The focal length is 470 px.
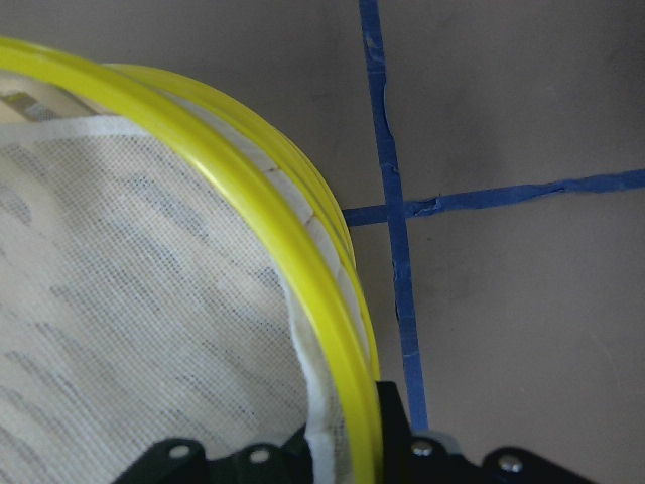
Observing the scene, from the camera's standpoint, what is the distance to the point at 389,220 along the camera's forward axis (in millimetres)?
263

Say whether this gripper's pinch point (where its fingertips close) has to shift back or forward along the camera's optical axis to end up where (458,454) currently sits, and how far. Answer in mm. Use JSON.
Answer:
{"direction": "back", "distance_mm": 47}

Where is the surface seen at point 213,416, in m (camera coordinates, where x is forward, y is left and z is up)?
(0.184, 0.044, -0.069)

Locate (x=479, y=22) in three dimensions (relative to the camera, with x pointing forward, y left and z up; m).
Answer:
(0.248, -0.082, 0.116)

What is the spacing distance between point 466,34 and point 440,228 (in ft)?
0.341

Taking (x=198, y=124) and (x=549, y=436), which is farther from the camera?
(x=549, y=436)

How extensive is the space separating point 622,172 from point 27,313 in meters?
0.295

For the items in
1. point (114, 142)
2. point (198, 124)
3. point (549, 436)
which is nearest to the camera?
point (198, 124)

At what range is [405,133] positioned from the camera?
25.7cm

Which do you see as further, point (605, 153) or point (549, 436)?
point (549, 436)

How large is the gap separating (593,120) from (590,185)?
3.4 cm

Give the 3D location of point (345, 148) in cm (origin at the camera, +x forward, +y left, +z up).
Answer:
(26.0, -1.1, 5.2)

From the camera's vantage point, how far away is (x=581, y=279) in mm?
261

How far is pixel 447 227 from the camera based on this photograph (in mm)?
262

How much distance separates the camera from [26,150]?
0.171m

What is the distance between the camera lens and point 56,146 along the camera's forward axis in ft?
0.558

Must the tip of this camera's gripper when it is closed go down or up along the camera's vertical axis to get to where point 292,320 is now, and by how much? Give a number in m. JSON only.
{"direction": "up", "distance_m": 0.037}

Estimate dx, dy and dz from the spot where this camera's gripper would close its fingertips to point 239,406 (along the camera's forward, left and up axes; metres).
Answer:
(0.023, 0.045, -0.007)

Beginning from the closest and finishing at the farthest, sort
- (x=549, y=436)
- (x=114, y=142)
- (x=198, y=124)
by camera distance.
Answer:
1. (x=198, y=124)
2. (x=114, y=142)
3. (x=549, y=436)

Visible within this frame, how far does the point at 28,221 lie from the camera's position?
0.180 meters

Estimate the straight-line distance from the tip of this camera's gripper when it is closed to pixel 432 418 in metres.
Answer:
0.136

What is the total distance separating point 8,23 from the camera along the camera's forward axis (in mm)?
262

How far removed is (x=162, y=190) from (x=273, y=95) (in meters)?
0.111

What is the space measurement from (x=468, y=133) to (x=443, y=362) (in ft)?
0.427

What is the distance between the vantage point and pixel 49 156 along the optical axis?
0.172 m

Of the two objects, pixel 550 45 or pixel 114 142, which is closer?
pixel 114 142

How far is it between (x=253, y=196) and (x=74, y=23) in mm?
220
